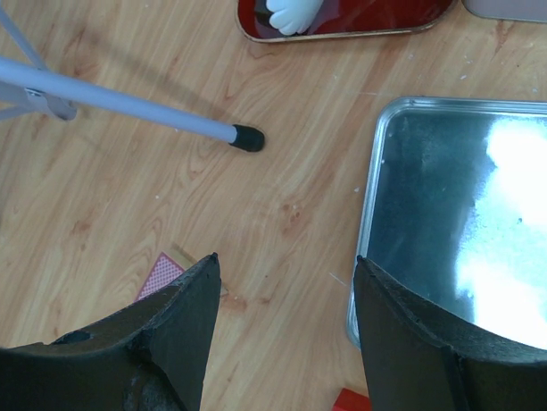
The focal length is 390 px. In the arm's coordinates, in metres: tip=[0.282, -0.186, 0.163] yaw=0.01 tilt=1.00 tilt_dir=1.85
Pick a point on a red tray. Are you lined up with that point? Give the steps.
Red tray: pixel (350, 18)
Where the gripper would land if lowered straight down: (362, 252)
Error right in the image ≈ -0.008 m
Error up in the image ≈ 0.176 m
Image right, in the arm's axes = (cos(yaw), sin(yaw)) = (cos(0.01), sin(0.01)) = (1.000, 0.010)
Image up, in the arm's axes = (-sin(yaw), cos(yaw)) = (-0.010, 1.000)
Move = error right × image right + error up × image up = -0.008 × (1.000, 0.010) + 0.176 × (-0.010, 1.000) = (-0.010, 0.176) m
New position = tip + move = (0.282, -0.186) + (-0.010, 0.176) = (0.272, -0.010) m
Length of the move = √((-0.010)² + 0.176²) = 0.176 m
Lined up (within 0.02 m)? 0.176 ≥ 0.02, so no
